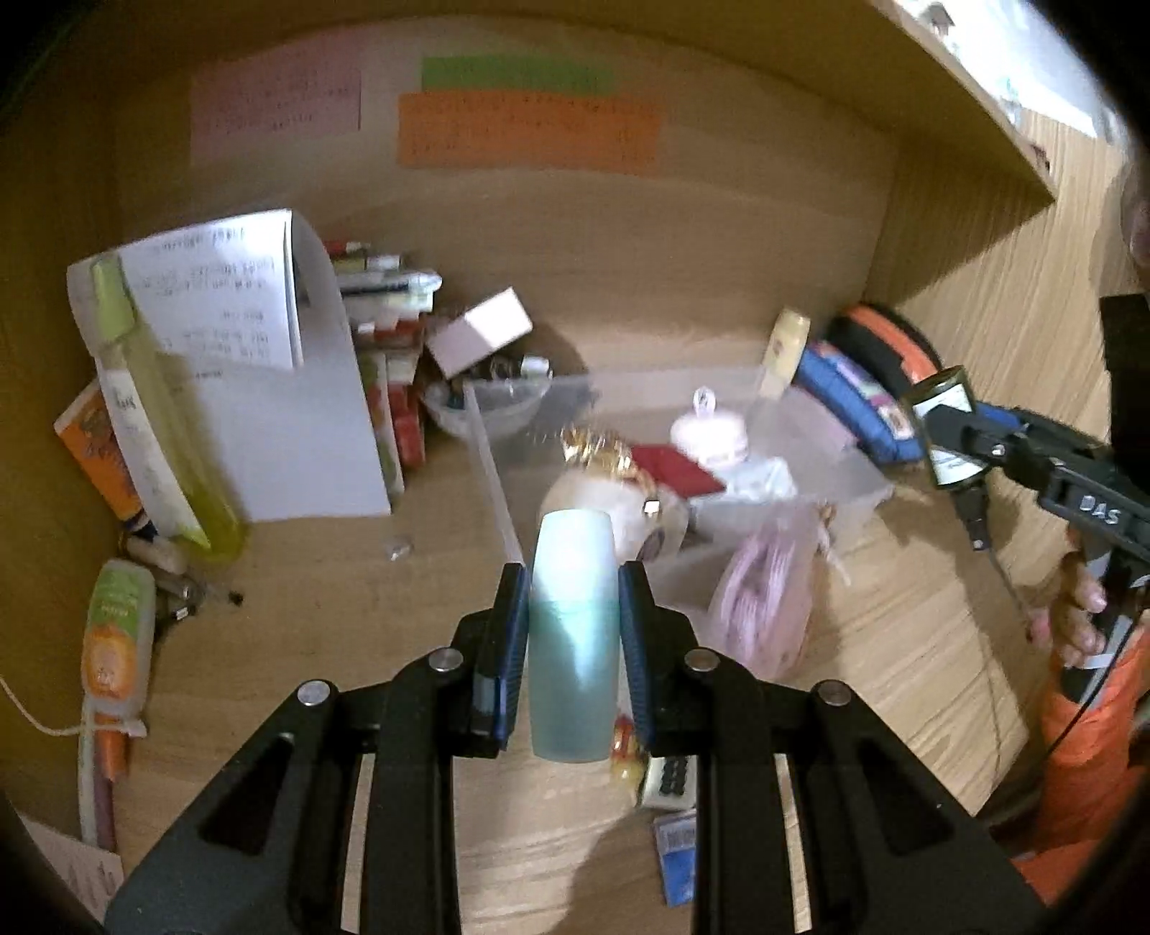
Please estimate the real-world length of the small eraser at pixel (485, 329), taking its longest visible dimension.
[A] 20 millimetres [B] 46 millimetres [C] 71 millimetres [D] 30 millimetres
C
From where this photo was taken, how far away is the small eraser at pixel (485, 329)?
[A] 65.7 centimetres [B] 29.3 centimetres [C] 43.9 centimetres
B
